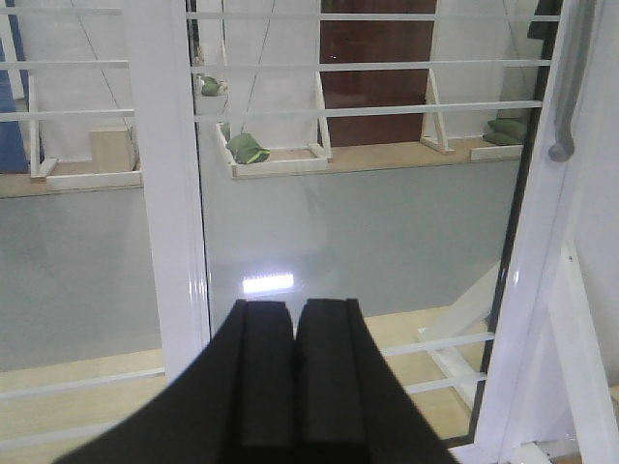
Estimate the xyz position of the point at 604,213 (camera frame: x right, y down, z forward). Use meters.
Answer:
(0.596, 0.003, 0.924)

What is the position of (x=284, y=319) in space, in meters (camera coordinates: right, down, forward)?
(-0.003, 0.024, 0.106)

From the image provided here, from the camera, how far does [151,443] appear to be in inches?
2.55

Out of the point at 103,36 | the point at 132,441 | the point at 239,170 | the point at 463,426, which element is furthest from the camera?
the point at 463,426

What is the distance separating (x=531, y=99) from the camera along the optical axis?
31.80 inches

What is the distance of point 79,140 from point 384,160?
1.504ft

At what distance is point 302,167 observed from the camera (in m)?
0.752

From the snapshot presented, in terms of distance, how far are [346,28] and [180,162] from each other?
306mm

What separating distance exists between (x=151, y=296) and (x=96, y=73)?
35.4 cm

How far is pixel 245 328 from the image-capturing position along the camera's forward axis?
9.9 cm

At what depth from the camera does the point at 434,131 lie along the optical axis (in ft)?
2.568

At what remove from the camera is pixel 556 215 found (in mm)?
896

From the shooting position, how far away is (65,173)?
671mm

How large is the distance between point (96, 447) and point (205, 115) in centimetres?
62.2

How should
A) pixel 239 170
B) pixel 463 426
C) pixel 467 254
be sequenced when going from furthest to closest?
pixel 463 426, pixel 467 254, pixel 239 170

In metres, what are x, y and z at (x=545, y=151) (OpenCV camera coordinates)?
(0.426, -0.103, 0.820)

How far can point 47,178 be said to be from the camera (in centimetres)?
66.9

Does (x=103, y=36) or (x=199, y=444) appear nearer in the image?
(x=199, y=444)

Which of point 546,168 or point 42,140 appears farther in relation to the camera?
point 546,168

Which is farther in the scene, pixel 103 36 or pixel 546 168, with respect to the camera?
pixel 546 168

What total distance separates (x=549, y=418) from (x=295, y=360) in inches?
50.54

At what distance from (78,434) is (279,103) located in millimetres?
688

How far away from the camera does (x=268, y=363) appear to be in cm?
8.8
